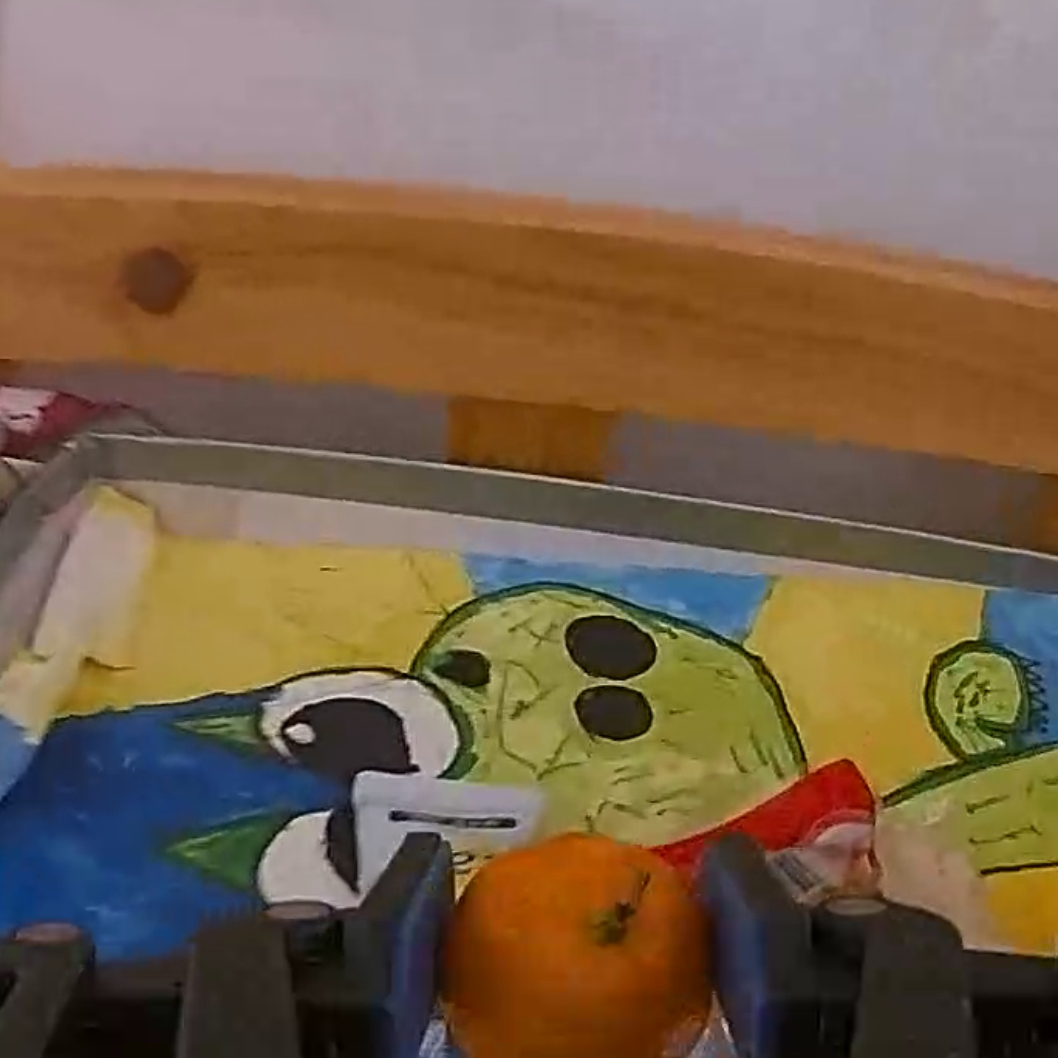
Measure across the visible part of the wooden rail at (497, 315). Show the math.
True size ≈ 5.7 cm
Endpoints: (487, 397), (512, 195)
Size in the image = √((512 − 487)² + (397 − 195)²) = 204 px
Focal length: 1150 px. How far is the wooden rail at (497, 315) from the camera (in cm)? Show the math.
Distance = focal length × true size ÷ size in the image = 1150 × 5.7 ÷ 204 = 32.1 cm
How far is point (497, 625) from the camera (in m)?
0.32
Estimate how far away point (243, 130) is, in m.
0.34
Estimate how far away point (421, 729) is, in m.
0.29
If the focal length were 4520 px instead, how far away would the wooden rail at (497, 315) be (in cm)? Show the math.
Distance = focal length × true size ÷ size in the image = 4520 × 5.7 ÷ 204 = 126.3 cm
